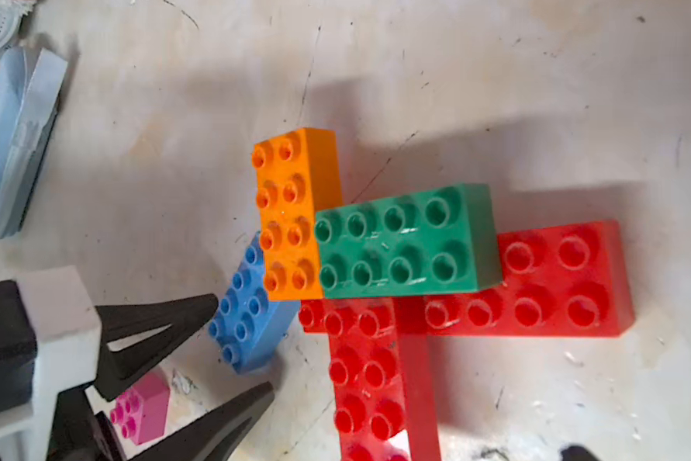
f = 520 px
In 'from the camera, the orange brick near (x=292, y=162) is on the ___ of the green brick near (x=416, y=243)', which option is correct, right or left?
Left
For someone facing the camera, would it be right to tell them the green brick near (x=416, y=243) is on their right compared to the orange brick near (x=292, y=162)?
No
Moving straight from the camera at a steady speed, which of the green brick near (x=416, y=243) or the blue brick near (x=251, y=324) would be reached sooner?
The green brick
For a loop over y counting up from 0 in top-left-origin pixel coordinates, which is reached first, the blue brick near (x=251, y=324) or the orange brick near (x=292, y=162)?
The orange brick
